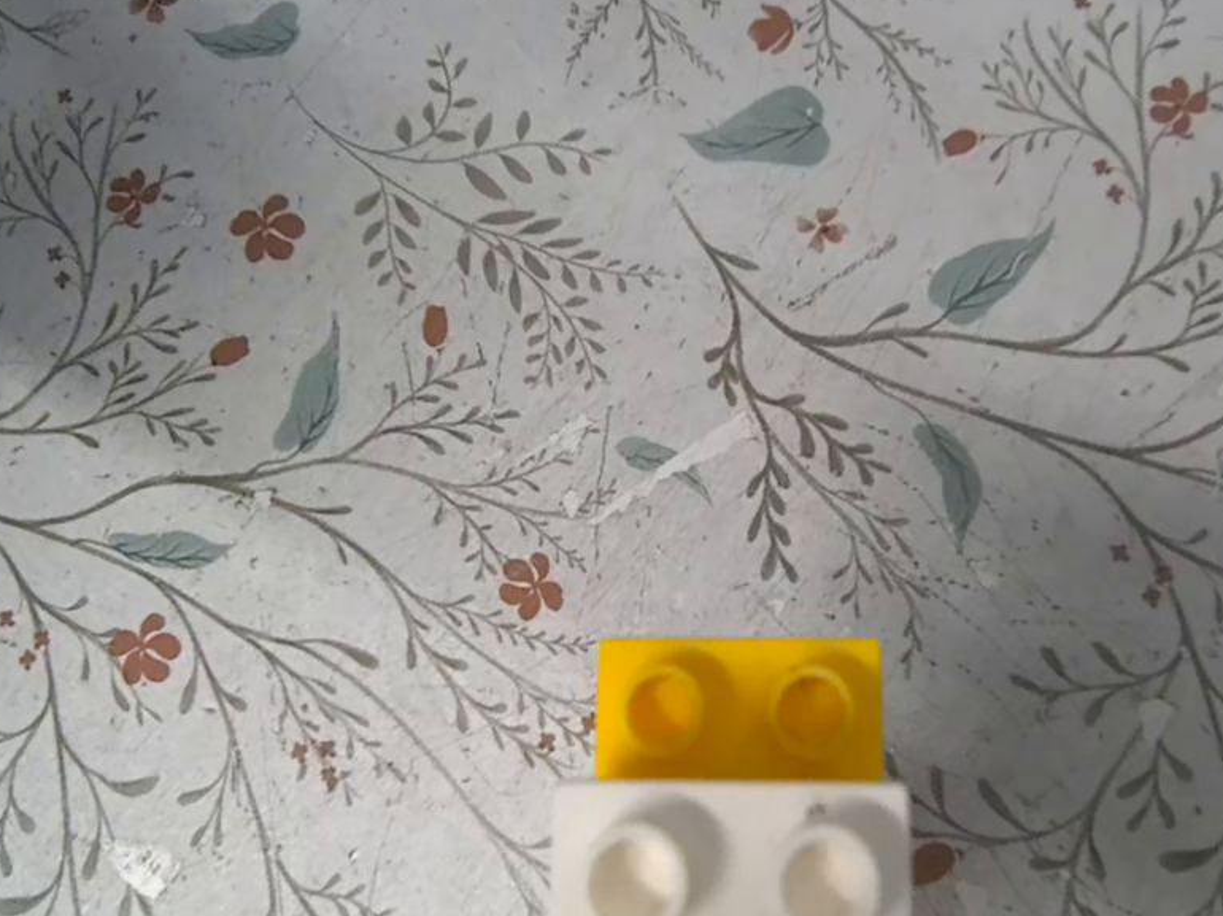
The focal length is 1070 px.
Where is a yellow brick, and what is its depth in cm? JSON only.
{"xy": [710, 710], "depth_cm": 10.4}
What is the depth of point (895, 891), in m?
0.083
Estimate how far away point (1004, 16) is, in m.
0.256
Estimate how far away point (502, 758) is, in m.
0.232
